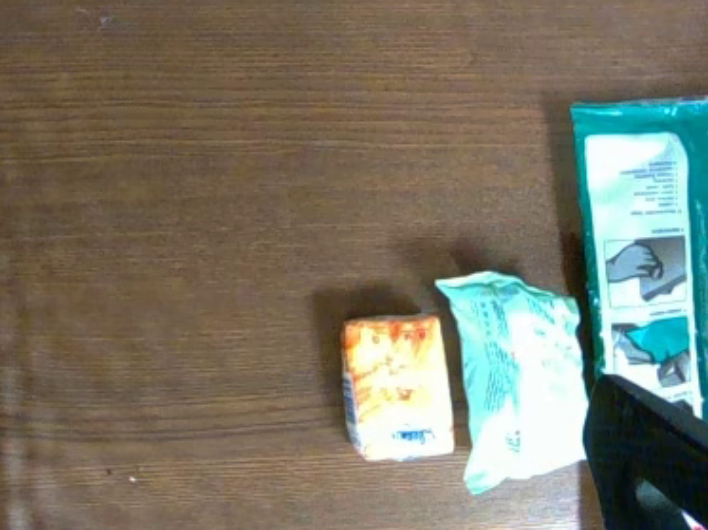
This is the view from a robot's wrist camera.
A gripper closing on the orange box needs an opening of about 5.6cm.
